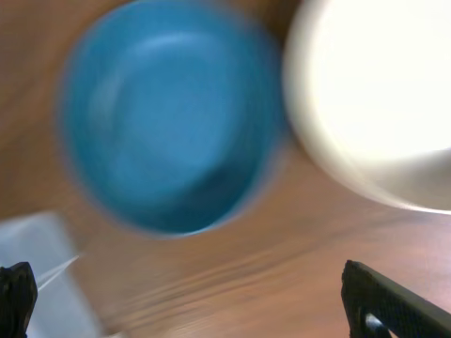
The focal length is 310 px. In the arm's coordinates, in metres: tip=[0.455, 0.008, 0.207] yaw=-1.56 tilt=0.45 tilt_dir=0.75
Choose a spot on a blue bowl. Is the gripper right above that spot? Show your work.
Blue bowl: pixel (172, 111)
Going straight down, the gripper lands at: (248, 183)
Offset right in the picture ≈ -0.079 m
Offset up in the picture ≈ 0.069 m
Picture right, in the arm's axes = (cos(yaw), sin(yaw)) = (cos(-1.56), sin(-1.56)) = (0.011, -1.000)
Picture up, in the arm's axes = (-sin(yaw), cos(yaw)) = (1.000, 0.011)
Move = offset right × picture right + offset up × picture up = -0.079 × (0.011, -1.000) + 0.069 × (1.000, 0.011) = (0.068, 0.080) m
Target = tip + move = (0.455, 0.008) + (0.068, 0.080) = (0.523, 0.088) m
Length of the move = √(0.068² + 0.080²) = 0.105 m
Lined up (within 0.02 m)? 0.105 ≥ 0.02, so no
